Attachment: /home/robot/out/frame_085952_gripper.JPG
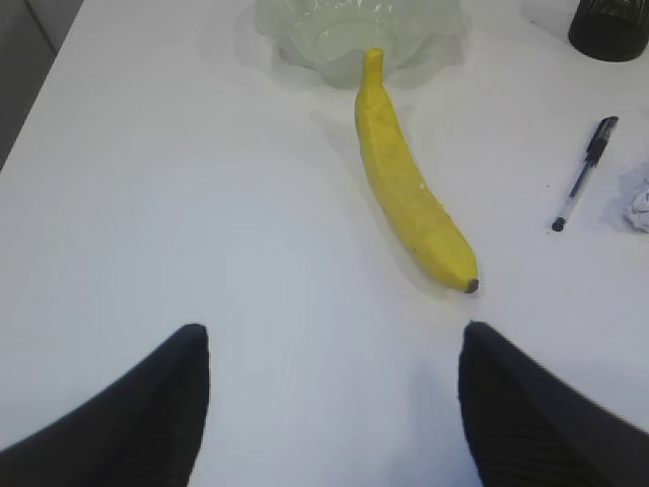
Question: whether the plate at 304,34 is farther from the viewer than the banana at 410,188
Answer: yep

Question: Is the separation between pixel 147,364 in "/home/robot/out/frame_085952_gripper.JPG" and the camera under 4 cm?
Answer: nope

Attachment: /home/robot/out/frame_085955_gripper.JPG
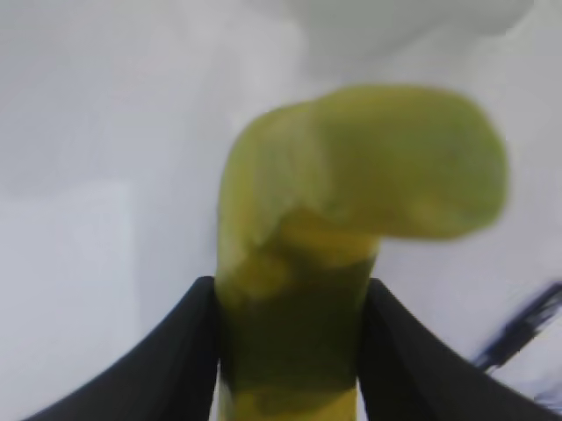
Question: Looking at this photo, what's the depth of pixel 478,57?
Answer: around 23.7 cm

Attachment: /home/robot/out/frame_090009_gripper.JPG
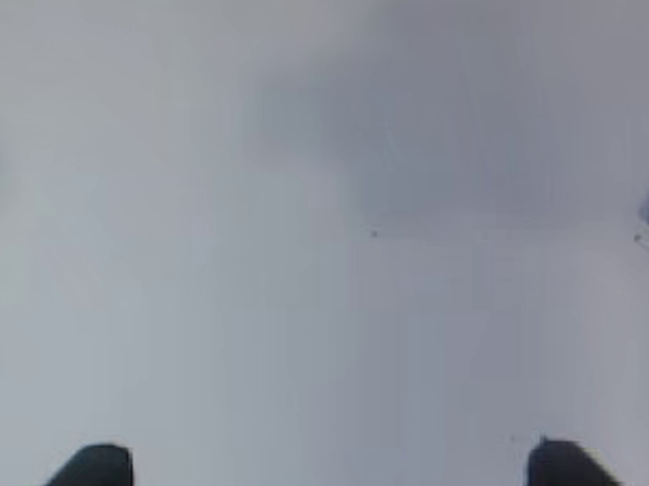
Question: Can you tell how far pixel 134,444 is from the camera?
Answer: around 27.9 cm

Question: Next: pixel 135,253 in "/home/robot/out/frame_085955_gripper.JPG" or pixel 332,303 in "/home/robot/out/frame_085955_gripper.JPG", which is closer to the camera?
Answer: pixel 332,303 in "/home/robot/out/frame_085955_gripper.JPG"

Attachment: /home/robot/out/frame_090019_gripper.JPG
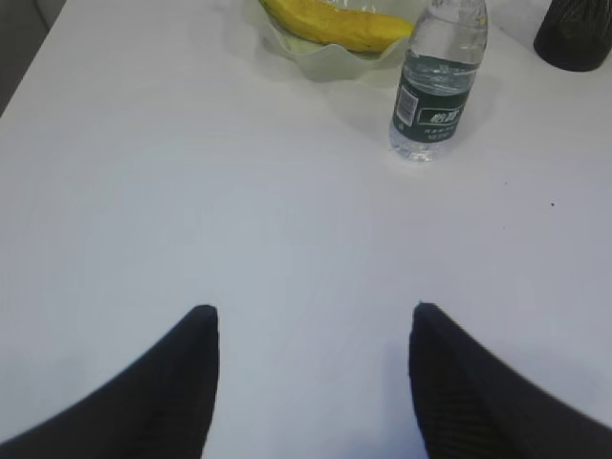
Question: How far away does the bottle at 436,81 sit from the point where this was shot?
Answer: around 37.4 cm

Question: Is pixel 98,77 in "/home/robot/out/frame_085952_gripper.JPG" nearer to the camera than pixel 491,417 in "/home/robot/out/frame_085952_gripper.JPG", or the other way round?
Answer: pixel 491,417 in "/home/robot/out/frame_085952_gripper.JPG"

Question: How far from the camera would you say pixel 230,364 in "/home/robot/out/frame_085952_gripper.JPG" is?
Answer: around 34.9 cm

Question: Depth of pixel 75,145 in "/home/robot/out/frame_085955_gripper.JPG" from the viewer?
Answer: around 18.3 cm

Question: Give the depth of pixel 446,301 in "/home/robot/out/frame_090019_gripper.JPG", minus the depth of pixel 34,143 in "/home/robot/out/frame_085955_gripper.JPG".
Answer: 18.9 cm

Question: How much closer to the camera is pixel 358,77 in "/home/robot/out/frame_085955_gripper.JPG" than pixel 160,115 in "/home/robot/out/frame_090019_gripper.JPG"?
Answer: 26.5 cm

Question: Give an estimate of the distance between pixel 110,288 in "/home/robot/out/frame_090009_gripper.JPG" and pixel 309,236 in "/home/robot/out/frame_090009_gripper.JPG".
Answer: around 5.5 cm

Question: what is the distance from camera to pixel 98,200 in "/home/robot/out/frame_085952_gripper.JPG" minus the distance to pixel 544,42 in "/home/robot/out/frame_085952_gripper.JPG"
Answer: around -11.4 cm

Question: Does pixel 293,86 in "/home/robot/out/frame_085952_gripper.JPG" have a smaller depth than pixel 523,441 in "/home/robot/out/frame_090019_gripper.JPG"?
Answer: nope

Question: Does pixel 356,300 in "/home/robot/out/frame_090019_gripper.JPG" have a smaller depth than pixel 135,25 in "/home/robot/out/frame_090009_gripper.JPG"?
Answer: nope

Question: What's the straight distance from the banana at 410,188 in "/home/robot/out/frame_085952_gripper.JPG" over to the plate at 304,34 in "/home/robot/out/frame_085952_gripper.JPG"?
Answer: around 26.9 cm

